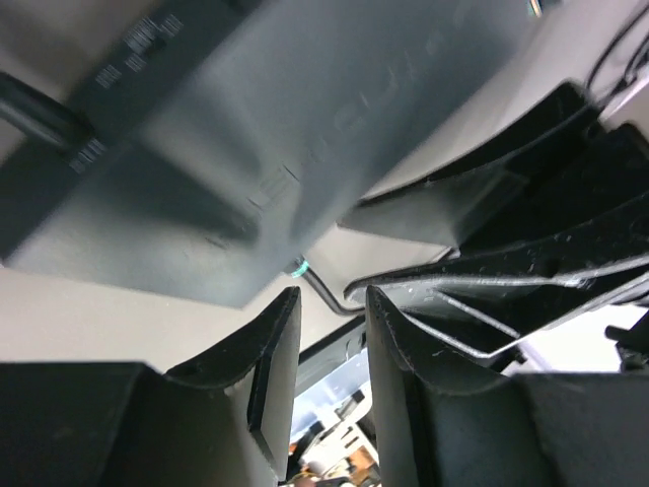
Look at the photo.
Input: Give me the depth of the spot at pixel (208, 265). I need it in millimetres.
Output: Approx. 130 mm.
Input: Say which is nearer to the lens: the spot at pixel (484, 270) or the spot at pixel (228, 180).
Output: The spot at pixel (228, 180).
Input: What's the distance to the spot at pixel (497, 456) from the camera position? I need it in millimetres.
Output: Approx. 35 mm.
Input: What depth does the camera see the spot at pixel (205, 436) at? I need it in millimetres.
Output: Approx. 50 mm.
Input: At what distance from the camera does the spot at pixel (475, 341) appear? I need it in millimetres.
Output: Approx. 194 mm.
Input: Give the depth of the spot at pixel (532, 111) relative to the camera. I need it in millimetres.
Output: Approx. 177 mm.
